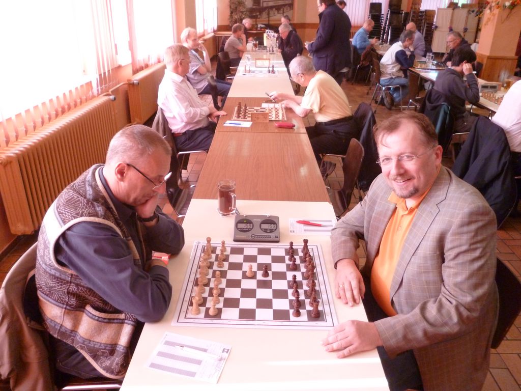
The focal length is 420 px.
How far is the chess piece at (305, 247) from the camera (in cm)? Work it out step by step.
Opposite edges: (306, 238), (304, 255)
Physical span: about 7.1 cm
Span in the image = sqrt((306 - 304)^2 + (255 - 238)^2) = 17 px
Depth = focal length * physical span / span in the image = 420 * 7.1 / 17 = 175.4 cm
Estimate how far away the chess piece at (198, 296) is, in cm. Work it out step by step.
Opposite edges: (194, 287), (202, 303)
Physical span: about 6.0 cm
Span in the image = sqrt((202 - 194)^2 + (303 - 287)^2) = 18 px
Depth = focal length * physical span / span in the image = 420 * 6.0 / 18 = 140.0 cm
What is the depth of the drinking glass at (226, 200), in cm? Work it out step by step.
Opposite edges: (226, 180), (227, 215)
Physical span: about 16.8 cm
Span in the image = sqrt((227 - 226)^2 + (215 - 180)^2) = 35 px
Depth = focal length * physical span / span in the image = 420 * 16.8 / 35 = 201.6 cm
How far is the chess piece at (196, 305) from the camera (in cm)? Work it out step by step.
Opposite edges: (195, 295), (195, 315)
Physical span: about 6.4 cm
Span in the image = 315 - 295 = 20 px
Depth = focal length * physical span / span in the image = 420 * 6.4 / 20 = 134.4 cm
